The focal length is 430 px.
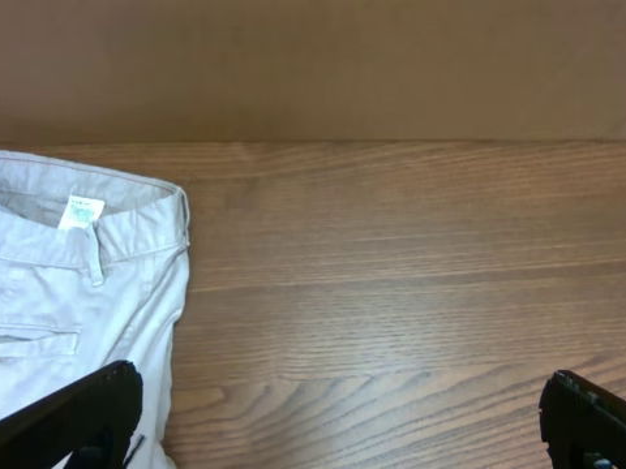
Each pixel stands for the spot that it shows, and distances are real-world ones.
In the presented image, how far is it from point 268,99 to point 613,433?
0.381 m

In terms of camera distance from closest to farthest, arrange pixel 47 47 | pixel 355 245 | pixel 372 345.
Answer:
1. pixel 47 47
2. pixel 372 345
3. pixel 355 245

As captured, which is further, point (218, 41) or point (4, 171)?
point (4, 171)

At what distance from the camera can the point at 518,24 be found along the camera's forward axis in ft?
1.058

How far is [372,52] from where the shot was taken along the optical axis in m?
0.348

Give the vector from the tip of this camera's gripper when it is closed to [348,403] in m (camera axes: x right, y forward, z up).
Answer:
(0.026, 0.280, -0.116)

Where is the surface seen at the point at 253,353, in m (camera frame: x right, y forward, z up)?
(-0.053, 0.387, -0.108)

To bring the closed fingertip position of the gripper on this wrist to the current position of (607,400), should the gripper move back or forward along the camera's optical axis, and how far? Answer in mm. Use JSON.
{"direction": "back", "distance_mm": 23}

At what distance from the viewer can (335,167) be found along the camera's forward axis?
1.540ft

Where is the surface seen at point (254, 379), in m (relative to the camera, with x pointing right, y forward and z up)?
(-0.051, 0.379, -0.129)

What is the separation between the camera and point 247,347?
1.278 feet

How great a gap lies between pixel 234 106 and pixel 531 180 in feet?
1.126

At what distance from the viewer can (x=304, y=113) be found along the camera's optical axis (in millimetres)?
426

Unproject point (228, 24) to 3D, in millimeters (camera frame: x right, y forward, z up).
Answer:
(-61, 316, 155)

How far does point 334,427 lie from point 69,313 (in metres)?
0.237

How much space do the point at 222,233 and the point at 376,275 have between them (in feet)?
0.523

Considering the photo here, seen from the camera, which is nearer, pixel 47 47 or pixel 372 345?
pixel 47 47

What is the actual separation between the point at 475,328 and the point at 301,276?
179 millimetres

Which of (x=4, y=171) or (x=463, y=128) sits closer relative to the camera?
(x=4, y=171)

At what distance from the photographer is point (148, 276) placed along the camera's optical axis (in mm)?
347

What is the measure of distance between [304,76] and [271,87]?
0.107 ft

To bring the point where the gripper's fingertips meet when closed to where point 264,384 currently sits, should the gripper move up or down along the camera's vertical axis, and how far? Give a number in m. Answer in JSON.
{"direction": "down", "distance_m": 0.099}

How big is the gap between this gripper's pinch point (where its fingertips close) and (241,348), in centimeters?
31.0

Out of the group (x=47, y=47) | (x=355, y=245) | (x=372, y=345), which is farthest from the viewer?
(x=355, y=245)

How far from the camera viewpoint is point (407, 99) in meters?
0.409

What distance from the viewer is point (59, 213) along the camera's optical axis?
40.9 centimetres

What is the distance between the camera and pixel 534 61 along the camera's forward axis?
365mm
